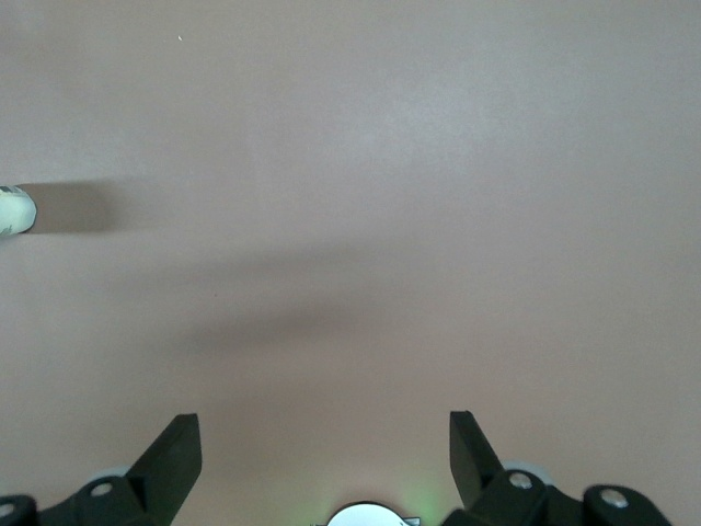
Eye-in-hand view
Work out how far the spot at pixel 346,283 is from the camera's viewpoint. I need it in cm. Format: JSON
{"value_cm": 64.0}
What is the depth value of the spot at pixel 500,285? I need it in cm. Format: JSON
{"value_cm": 63.1}
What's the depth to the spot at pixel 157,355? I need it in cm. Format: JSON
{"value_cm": 67.8}
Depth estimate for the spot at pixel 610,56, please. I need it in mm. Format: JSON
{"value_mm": 558}
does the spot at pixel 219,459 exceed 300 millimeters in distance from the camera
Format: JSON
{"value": true}
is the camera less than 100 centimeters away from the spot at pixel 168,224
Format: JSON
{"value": true}
